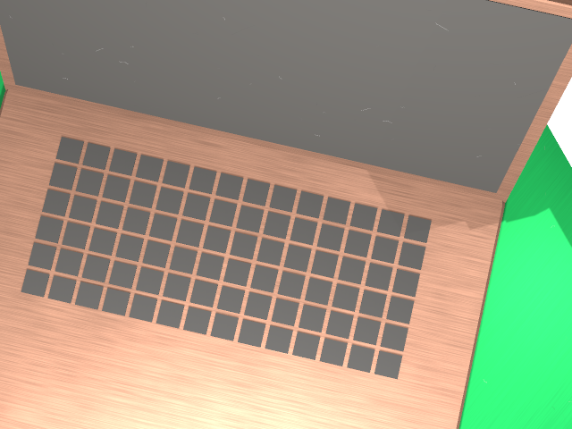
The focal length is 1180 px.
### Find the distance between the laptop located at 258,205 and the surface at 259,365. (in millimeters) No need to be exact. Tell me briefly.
approx 110 mm

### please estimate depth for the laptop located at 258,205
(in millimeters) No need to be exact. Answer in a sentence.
I'd estimate 814 mm.

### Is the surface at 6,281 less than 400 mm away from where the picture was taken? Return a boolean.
false

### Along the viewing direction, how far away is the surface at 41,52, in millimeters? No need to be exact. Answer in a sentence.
It's 772 mm away.

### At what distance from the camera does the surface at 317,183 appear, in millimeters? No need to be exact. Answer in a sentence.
The surface at 317,183 sits about 816 mm away.

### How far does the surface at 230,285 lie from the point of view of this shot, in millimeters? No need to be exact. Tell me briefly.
806 mm from the camera.

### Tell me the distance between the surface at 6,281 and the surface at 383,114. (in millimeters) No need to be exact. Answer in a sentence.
It's about 282 mm.

